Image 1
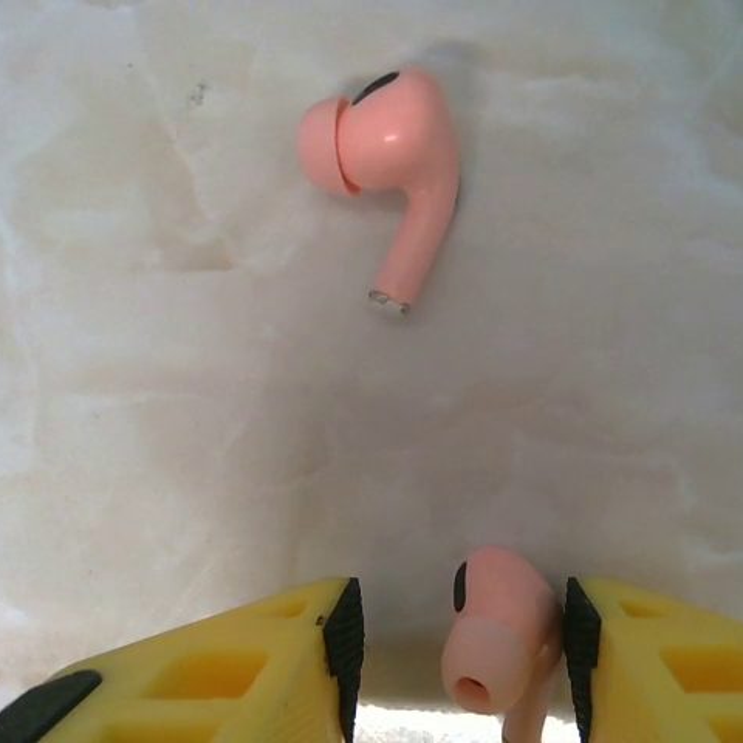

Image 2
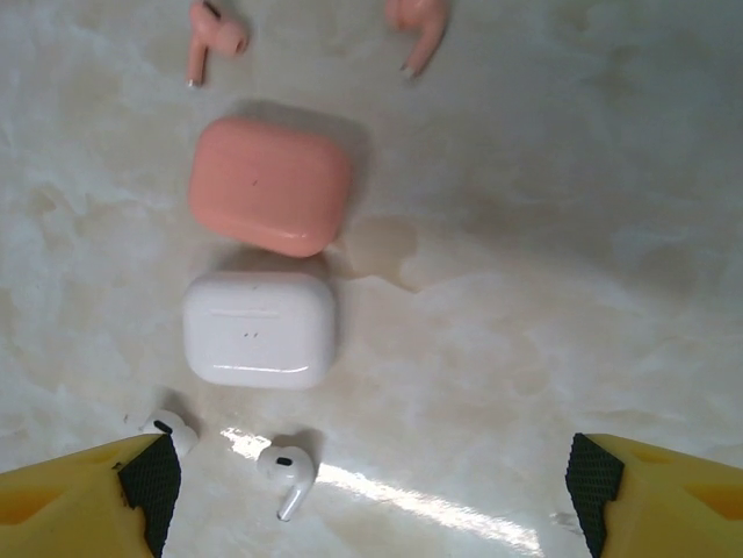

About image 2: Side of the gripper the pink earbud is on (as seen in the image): left
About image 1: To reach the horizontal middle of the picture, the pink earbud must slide left.
